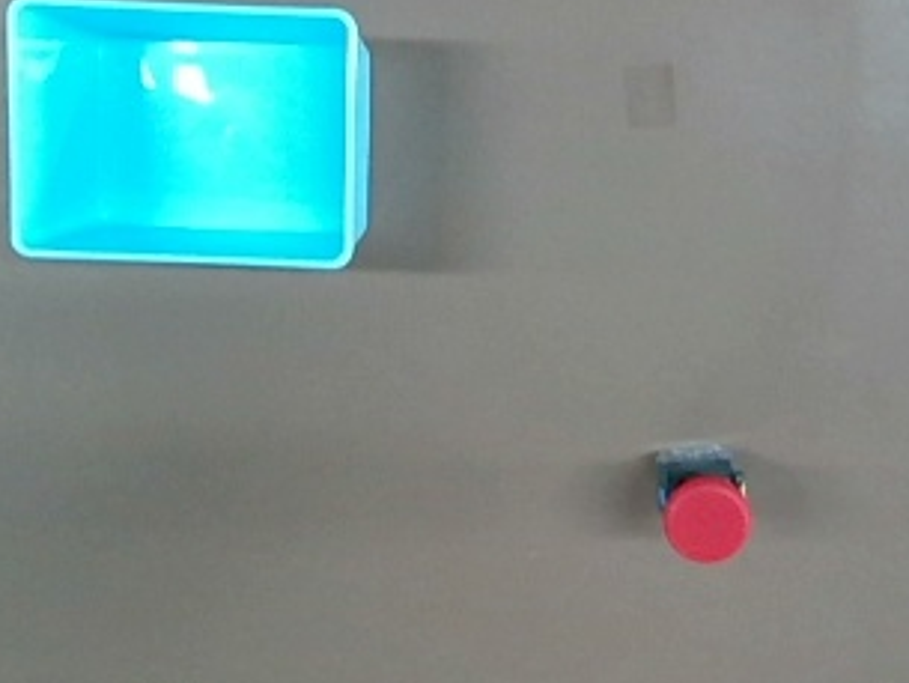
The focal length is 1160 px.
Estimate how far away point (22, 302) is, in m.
0.560
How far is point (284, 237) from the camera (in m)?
0.554
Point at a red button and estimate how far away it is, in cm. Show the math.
Position in the image: (710, 520)
Endpoints: (707, 475), (707, 562)
Size in pixels = 562 - 475 = 87 px
Real size: about 3.8 cm
Depth = focal length * real size / size in pixels = 1160 * 3.8 / 87 = 50.7 cm
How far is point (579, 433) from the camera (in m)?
0.577
